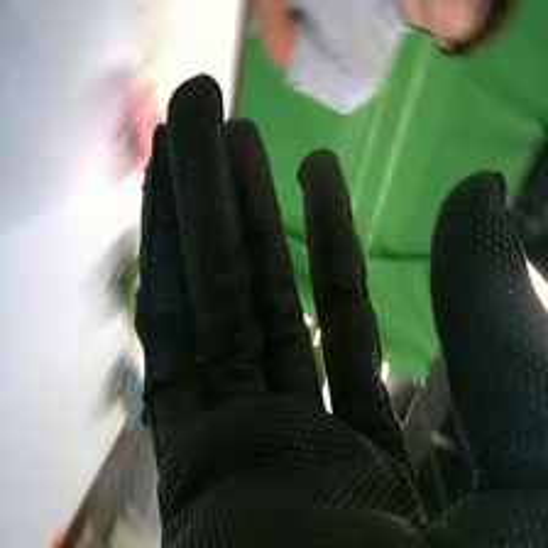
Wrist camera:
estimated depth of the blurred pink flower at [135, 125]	19.7 cm
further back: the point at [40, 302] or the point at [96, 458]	The point at [96, 458]
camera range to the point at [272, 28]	75.6 cm
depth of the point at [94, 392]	22.6 cm
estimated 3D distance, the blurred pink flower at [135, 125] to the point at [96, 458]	17.7 cm
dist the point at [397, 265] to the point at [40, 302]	140.1 cm
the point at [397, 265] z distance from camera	135.3 cm
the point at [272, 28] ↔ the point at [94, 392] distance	69.8 cm
